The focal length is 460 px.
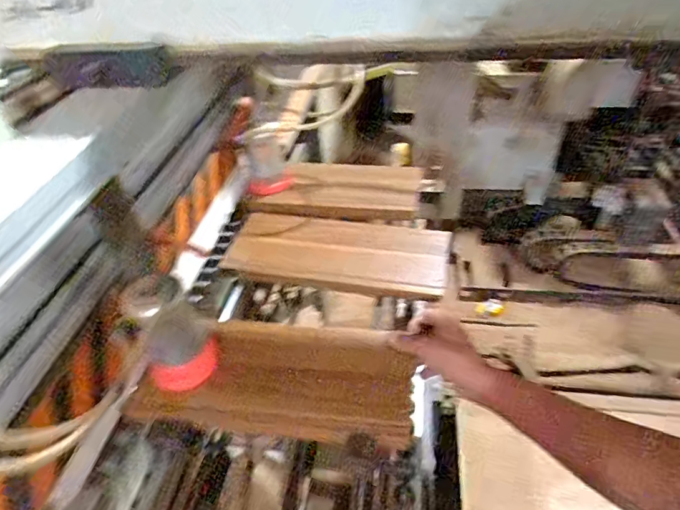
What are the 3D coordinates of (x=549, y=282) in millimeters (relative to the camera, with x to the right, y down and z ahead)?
(437, 58, 951)

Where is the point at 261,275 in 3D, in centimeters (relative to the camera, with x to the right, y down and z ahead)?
(-12.4, 3.3, 71.8)

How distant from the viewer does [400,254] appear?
0.705m

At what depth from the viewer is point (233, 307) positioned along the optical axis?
0.743 m

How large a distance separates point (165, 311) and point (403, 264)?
13.87 inches

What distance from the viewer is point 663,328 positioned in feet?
4.338

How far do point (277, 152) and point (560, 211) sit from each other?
55.2 centimetres

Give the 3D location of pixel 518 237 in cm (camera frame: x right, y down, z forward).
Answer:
(33.2, -3.3, 84.9)

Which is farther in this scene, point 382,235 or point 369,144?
point 369,144

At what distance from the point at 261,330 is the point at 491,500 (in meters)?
0.778

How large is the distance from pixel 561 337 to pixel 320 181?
39.99 inches

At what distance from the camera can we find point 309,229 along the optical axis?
77.8 centimetres

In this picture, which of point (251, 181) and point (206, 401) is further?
point (251, 181)

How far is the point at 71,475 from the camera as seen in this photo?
476 millimetres

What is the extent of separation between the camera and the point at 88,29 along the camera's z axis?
428mm

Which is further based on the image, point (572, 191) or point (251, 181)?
point (251, 181)

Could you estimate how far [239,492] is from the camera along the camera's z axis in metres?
0.850

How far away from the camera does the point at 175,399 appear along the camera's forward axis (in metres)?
0.556

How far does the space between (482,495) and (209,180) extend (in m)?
0.924

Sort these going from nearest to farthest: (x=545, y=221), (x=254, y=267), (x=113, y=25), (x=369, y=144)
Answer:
(x=113, y=25) < (x=254, y=267) < (x=545, y=221) < (x=369, y=144)

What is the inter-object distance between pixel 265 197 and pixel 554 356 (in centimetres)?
114.5

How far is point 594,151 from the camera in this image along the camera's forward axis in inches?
27.19

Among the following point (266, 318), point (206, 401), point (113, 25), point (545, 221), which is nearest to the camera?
point (113, 25)
